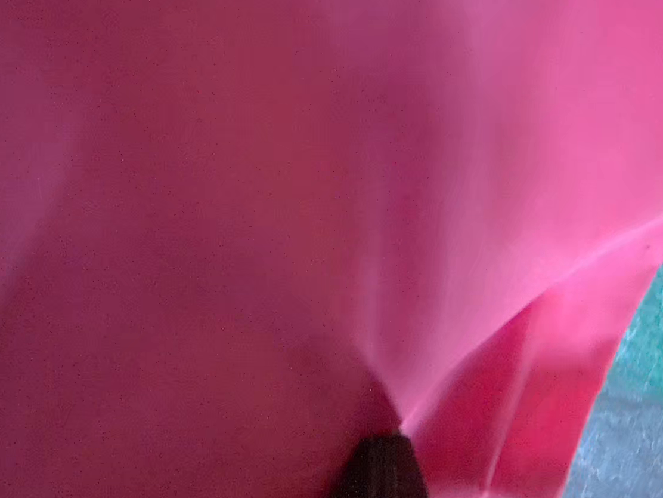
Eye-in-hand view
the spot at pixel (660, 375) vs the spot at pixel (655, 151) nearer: spot at pixel (655, 151)
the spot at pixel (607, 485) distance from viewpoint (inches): 7.1
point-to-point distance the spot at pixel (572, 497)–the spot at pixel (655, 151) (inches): 5.6
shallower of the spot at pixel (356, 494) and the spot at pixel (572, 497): spot at pixel (356, 494)
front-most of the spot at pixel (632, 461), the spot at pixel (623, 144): spot at pixel (623, 144)
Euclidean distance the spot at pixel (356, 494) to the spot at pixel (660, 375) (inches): 7.2
